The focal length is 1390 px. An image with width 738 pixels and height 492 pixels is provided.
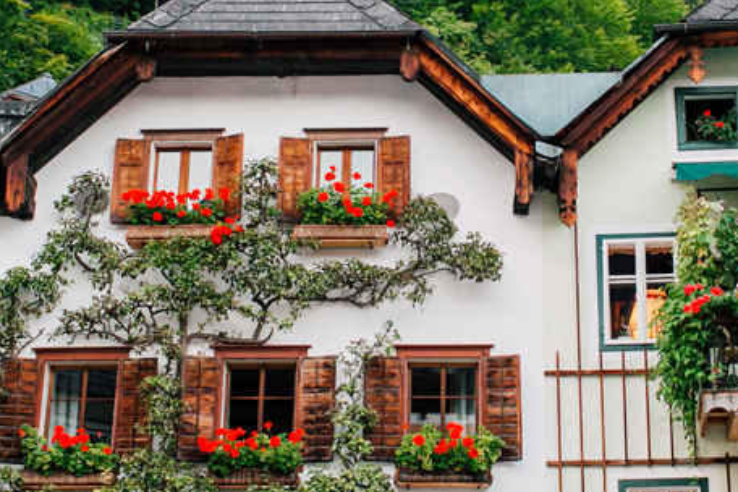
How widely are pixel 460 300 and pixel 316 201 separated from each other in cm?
216

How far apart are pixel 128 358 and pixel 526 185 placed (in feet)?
17.3

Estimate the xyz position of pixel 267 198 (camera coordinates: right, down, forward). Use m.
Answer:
(-1.26, -0.60, 17.55)

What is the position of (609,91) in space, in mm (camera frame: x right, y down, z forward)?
(2986, -1921, 17008)

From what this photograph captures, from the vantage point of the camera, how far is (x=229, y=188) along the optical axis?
17.6m

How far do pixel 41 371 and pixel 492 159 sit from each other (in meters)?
6.13

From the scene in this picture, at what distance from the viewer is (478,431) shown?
636 inches

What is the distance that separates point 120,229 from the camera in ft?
58.1

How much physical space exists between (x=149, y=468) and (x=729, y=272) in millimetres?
6979

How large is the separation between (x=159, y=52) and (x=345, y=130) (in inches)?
102

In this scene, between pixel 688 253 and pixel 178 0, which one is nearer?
pixel 688 253

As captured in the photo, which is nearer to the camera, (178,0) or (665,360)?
(665,360)

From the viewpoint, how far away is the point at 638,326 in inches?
661

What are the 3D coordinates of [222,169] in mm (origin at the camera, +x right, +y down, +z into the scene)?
(-1858, -986, 17851)

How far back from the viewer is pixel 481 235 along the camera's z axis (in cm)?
1726

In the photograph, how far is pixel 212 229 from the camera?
17.0 meters

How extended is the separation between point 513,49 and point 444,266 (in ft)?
58.1

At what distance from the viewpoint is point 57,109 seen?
58.0 ft

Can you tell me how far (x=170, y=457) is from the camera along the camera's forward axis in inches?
645

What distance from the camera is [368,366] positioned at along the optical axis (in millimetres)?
16710
